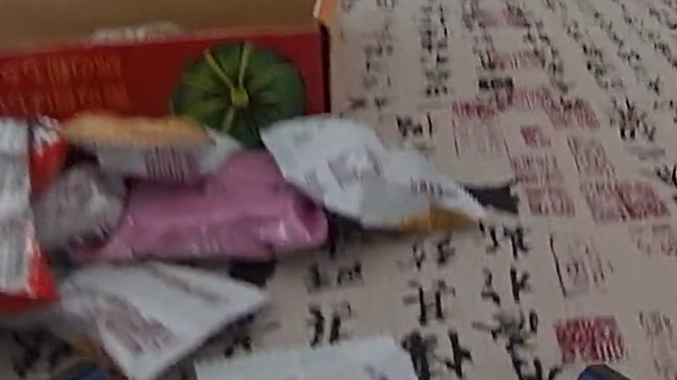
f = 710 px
The scene depth at the white printed snack bag seen at (148, 316) is 0.22m.
In the real scene, the red cardboard box seen at (5, 67) and the pink packet seen at (238, 213) are separated by 0.13m, point to point.
The 3D distance between the white packet seen at (370, 182) and the white printed snack bag seen at (148, 316) comes to 0.09m.
The pink packet seen at (238, 213) has a depth from the camera of 0.25m.
The estimated depth of the white packet seen at (370, 182) from the camera is 0.25m.
